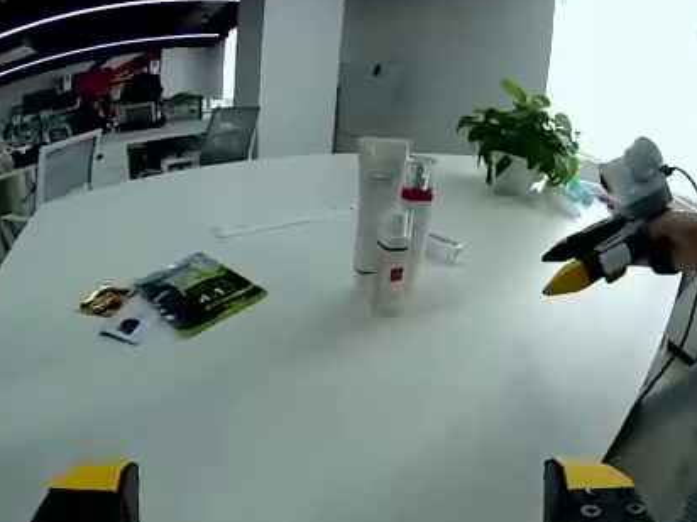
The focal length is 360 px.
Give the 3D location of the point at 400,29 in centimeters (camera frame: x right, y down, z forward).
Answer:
(50.4, -230.3, 296.7)

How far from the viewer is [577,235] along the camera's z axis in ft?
1.162

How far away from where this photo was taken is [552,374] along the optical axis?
0.320 meters

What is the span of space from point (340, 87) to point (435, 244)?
358.0 cm

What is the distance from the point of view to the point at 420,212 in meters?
0.405

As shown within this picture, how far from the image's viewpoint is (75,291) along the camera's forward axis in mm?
388

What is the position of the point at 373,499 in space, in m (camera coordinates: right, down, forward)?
(0.017, 0.158, 0.200)

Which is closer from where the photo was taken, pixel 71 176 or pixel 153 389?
pixel 153 389

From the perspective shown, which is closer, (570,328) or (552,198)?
(570,328)

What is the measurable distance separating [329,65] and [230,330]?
3.043m

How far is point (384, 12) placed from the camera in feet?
10.036

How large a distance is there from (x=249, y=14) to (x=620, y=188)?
3.270 m

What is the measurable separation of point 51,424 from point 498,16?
3223mm

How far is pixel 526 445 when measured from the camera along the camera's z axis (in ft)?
0.789

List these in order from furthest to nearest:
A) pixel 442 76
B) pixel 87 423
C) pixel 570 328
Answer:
pixel 442 76 → pixel 570 328 → pixel 87 423

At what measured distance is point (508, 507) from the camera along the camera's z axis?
7.49 inches

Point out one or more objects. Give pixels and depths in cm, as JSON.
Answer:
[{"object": "white table", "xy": [269, 423], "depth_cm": 25.2}, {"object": "potted plant", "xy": [523, 152], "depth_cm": 93.5}, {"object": "green packet", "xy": [198, 293], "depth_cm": 40.2}]

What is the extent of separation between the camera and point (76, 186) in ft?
4.658
